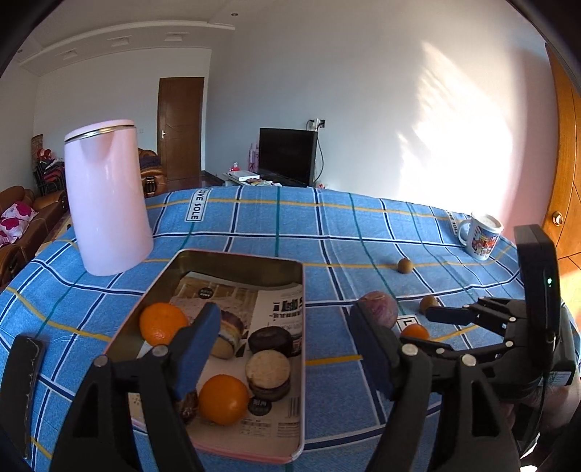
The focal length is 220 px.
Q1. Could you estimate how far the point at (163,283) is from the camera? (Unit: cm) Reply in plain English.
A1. Seen from the camera, the point at (163,283) lies at a depth of 20.9 centimeters.

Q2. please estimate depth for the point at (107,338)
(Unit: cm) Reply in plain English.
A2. The range from the camera to the point at (107,338) is 16.3 centimeters.

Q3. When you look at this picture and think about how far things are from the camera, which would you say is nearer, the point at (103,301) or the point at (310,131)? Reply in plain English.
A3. Comparing the point at (103,301) and the point at (310,131), the smaller distance from the camera belongs to the point at (103,301).

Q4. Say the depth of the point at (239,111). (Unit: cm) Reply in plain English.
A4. The photo places the point at (239,111) at a depth of 253.7 centimeters.

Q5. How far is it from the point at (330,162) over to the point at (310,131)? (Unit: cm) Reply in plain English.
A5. The distance from the point at (330,162) to the point at (310,131) is 29.0 centimeters.

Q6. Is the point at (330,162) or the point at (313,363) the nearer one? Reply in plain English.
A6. Of the point at (330,162) and the point at (313,363), the camera is closer to the point at (313,363).

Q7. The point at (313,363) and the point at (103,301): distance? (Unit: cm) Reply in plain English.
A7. The Euclidean distance from the point at (313,363) to the point at (103,301) measures 26.0 centimeters.

